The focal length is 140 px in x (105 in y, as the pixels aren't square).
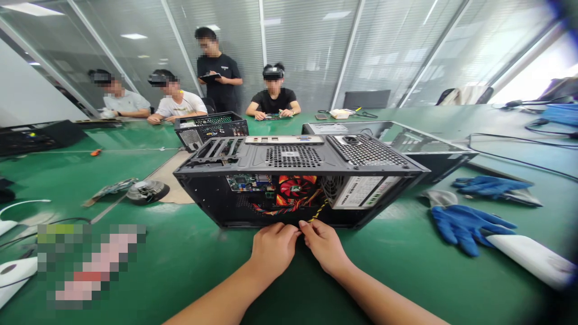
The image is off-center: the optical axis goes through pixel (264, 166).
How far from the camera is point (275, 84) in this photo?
1.294 metres

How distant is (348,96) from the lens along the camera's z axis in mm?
1471

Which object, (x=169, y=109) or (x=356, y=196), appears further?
(x=169, y=109)

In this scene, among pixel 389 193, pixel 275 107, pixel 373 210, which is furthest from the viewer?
pixel 275 107

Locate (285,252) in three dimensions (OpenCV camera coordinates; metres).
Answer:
(0.038, 0.212, 0.262)

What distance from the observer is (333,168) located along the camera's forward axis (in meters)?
0.201

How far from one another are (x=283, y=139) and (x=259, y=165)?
0.124m

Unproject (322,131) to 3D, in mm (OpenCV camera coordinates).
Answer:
(243, -191, 599)

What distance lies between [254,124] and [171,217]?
1.016m

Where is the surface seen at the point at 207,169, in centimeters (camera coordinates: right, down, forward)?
(-8.5, 0.7, 21.1)

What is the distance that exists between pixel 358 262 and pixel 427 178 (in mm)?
441

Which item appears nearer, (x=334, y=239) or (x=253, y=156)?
(x=253, y=156)

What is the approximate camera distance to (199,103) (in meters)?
1.499

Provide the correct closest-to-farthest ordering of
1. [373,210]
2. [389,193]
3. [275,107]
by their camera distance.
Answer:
[389,193] → [373,210] → [275,107]

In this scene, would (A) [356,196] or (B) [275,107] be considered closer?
(A) [356,196]

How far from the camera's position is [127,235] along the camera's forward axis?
353 mm

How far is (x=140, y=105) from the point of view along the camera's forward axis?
182.2 centimetres

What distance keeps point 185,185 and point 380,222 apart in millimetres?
484

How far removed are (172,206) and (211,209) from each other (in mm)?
223

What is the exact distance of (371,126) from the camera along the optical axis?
0.688 metres

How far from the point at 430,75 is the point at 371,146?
4664mm

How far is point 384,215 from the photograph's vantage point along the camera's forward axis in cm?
39.4

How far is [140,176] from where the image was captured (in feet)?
2.145
